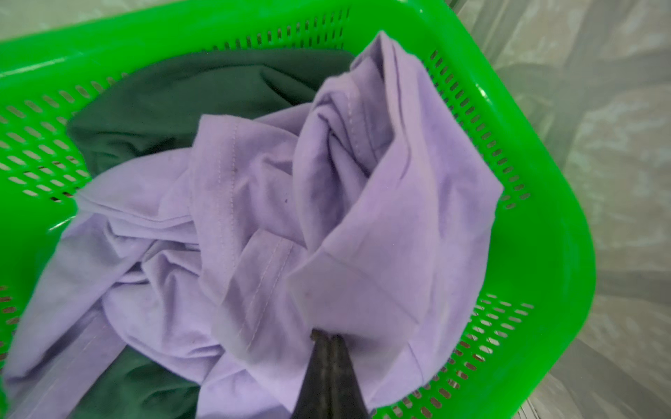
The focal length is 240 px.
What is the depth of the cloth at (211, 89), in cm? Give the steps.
Actual size ≈ 15.2 cm
Opposite edges: (73, 141), (320, 50)
Size in the image = √((320 - 73)² + (141 - 50)²) = 263 px
Depth = focal length · actual size / size in the image = 240 · 15.2 / 263 = 13.9 cm
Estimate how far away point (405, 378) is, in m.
0.117
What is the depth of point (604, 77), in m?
0.145
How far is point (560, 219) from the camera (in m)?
0.165
